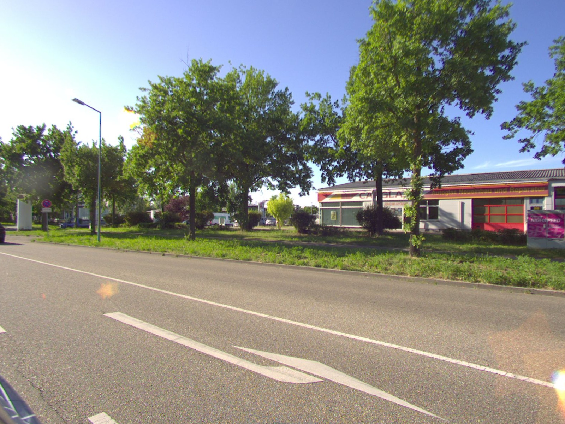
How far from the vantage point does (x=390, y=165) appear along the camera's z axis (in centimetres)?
1816

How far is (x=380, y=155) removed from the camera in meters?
15.4

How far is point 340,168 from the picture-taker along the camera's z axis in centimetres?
2436

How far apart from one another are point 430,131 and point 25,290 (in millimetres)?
12534

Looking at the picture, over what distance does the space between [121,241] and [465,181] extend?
1058 inches

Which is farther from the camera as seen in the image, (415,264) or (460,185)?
(460,185)

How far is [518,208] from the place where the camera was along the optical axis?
2670cm

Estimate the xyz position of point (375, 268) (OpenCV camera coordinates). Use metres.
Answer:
(2.90, 1.69, 10.97)

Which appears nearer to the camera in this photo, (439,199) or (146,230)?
(439,199)

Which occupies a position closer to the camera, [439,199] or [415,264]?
[415,264]

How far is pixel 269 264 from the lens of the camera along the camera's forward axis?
12664 mm

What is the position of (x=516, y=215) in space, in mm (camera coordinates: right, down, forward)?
(17652, 232, 26795)

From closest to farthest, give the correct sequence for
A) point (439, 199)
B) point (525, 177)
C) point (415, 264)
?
point (415, 264)
point (525, 177)
point (439, 199)

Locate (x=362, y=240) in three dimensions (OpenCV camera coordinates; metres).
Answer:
(4.66, 1.62, 20.73)

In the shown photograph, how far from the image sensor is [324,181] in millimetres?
22174

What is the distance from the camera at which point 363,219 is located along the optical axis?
23.1m

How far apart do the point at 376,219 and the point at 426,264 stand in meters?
12.2

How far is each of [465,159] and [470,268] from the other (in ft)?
37.9

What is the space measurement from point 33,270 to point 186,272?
4.69 metres

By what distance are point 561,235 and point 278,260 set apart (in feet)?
39.4

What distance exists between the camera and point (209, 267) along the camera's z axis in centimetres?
1229

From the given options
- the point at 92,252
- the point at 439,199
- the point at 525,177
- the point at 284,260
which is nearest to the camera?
the point at 284,260

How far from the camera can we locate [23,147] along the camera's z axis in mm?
33488
